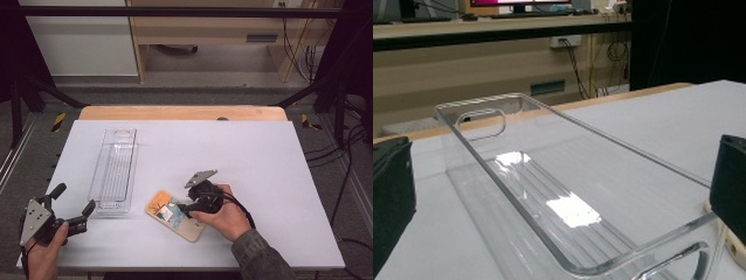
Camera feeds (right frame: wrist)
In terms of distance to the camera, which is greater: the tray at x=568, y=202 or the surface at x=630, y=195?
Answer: tray at x=568, y=202
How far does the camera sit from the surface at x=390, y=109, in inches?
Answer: 52.5
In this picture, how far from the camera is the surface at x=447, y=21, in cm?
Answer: 150.7
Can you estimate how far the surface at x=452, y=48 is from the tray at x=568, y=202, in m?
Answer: 1.283
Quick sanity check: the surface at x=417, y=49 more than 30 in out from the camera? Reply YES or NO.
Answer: YES.
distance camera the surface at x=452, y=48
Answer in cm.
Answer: 137.2
